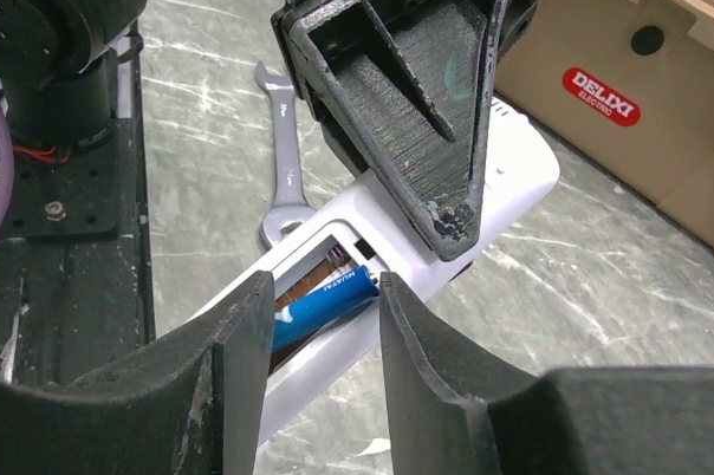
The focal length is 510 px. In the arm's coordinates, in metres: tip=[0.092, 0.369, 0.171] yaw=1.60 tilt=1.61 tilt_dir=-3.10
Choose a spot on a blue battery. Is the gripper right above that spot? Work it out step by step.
Blue battery: pixel (304, 316)
Spot straight below the gripper: (322, 285)
Gap right in the picture ≈ -0.004 m
Gap up in the picture ≈ -0.008 m
Picture right, in the arm's axes = (cos(yaw), sin(yaw)) = (cos(1.60), sin(1.60)) = (-0.029, 1.000)
Picture up, in the arm's axes = (-sin(yaw), cos(yaw)) = (-1.000, -0.029)
Move = gap right × picture right + gap up × picture up = -0.004 × (-0.029, 1.000) + (-0.008) × (-1.000, -0.029) = (0.008, -0.004) m
Goal = tip + move = (0.092, 0.369) + (0.008, -0.004) = (0.100, 0.365) m
Distance to move = √(0.008² + (-0.004)²) = 0.009 m
Lined up (within 0.02 m)? 0.009 < 0.02, so yes
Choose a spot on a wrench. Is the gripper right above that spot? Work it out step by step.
Wrench: pixel (291, 212)
Spot straight below the gripper: (322, 285)
Gap right in the picture ≈ 0.002 m
Gap up in the picture ≈ 0.165 m
Picture right, in the arm's axes = (cos(yaw), sin(yaw)) = (cos(1.60), sin(1.60)) = (-0.029, 1.000)
Picture up, in the arm's axes = (-sin(yaw), cos(yaw)) = (-1.000, -0.029)
Move = gap right × picture right + gap up × picture up = 0.002 × (-0.029, 1.000) + 0.165 × (-1.000, -0.029) = (-0.165, -0.003) m
Goal = tip + move = (0.092, 0.369) + (-0.165, -0.003) = (-0.073, 0.366) m
Distance to move = √((-0.165)² + (-0.003)²) = 0.165 m
Lined up (within 0.02 m)? 0.165 ≥ 0.02, so no
